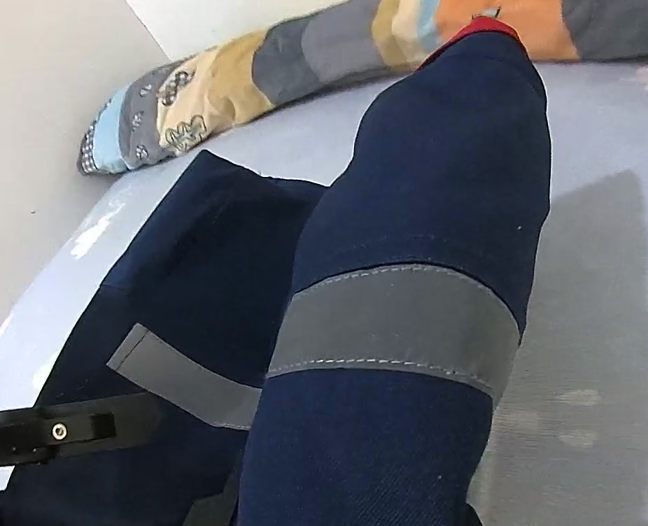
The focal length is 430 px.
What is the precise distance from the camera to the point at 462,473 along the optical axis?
8.1 centimetres

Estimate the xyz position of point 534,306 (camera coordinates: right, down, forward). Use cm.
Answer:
(12.2, 2.1, 22.8)

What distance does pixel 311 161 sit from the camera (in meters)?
0.505

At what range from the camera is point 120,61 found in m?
1.091

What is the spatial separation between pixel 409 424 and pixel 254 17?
4.105ft

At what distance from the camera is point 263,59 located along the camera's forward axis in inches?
25.24

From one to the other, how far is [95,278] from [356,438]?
2.120 feet

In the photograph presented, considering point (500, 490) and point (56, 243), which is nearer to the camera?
point (500, 490)

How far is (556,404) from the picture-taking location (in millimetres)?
179

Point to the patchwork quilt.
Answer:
[579, 9]

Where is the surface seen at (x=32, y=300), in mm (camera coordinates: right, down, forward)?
(-606, 47, 750)

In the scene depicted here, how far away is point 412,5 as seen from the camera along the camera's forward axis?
507mm

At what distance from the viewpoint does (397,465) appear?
0.254 ft

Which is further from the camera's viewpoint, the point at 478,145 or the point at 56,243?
the point at 56,243

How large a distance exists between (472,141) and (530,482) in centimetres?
14.6

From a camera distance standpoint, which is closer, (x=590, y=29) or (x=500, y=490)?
(x=500, y=490)

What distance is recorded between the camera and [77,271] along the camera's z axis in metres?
0.690

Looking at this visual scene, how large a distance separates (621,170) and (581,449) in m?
0.232
